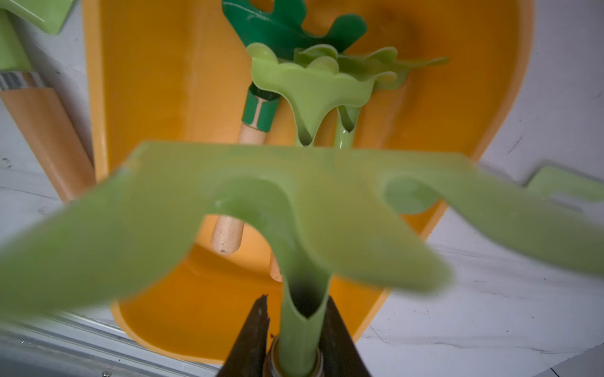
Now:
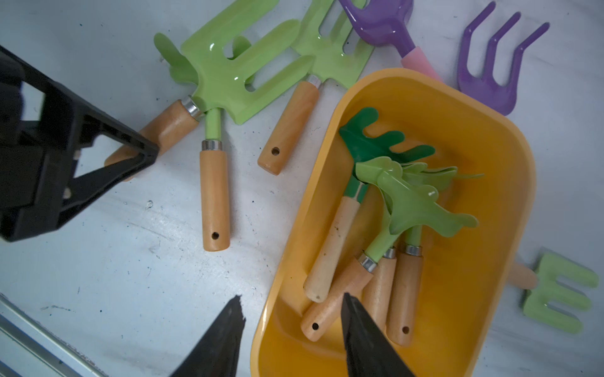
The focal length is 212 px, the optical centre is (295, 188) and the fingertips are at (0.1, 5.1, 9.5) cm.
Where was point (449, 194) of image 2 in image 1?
[406, 90]
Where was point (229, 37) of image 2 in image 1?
out of view
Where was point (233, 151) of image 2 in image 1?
[63, 79]
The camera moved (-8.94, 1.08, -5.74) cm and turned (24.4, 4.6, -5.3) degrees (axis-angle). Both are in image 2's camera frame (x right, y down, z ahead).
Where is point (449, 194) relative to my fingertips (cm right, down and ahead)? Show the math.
Same point in image 1: (406, 90)
Lens distortion: small
Corrected for the turn = (406, 90) rotated by (-24.4, -4.6, 5.3) degrees = (381, 196)
Parallax in x = 381 - 449 = -68 px
Pixels from centre = 381 - 295 = 86 px
Depth = (focal length * move right - pixels from centre * move ahead) / parallax = (212 * (-8.94) - 86 * (-5.74)) / (-68) = (-1895.28 - (-493.64)) / (-68) = -1401.64 / (-68) = 20.6 cm
Right of the camera = (x - centre x) * depth / focal length = (449 - 295) * 20.6 / 212 = 15.0 cm
Down from the camera = (y - centre y) * depth / focal length = (194 - 188) * 20.6 / 212 = 0.6 cm
Offset = (right, down, depth) - fingertips = (15.0, 0.6, 20.6) - (0.1, 5.1, 9.5) = (14.9, -4.5, 11.1) cm
Between the fingers? no
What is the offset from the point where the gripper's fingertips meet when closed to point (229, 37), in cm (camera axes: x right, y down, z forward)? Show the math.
Same point in image 1: out of view, so can't triangulate
Depth by eye ~ 17.6 cm
Right of the camera ~ -5.5 cm
Down from the camera ~ -11.8 cm
Offset = (right, down, depth) - fingertips = (-5.5, -11.8, 17.6) - (0.1, 5.1, 9.5) = (-5.6, -16.9, 8.1) cm
Between the fingers? no
